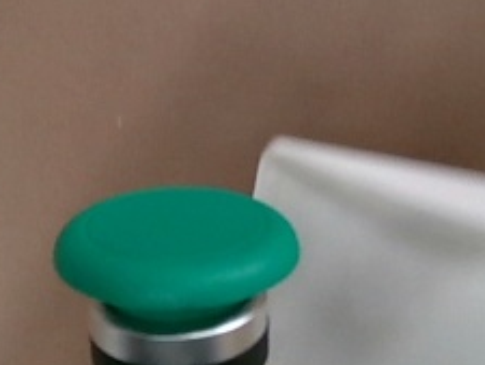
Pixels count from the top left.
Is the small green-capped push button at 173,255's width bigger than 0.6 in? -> Yes
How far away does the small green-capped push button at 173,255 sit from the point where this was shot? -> Roughly 0.128 m from the viewpoint.
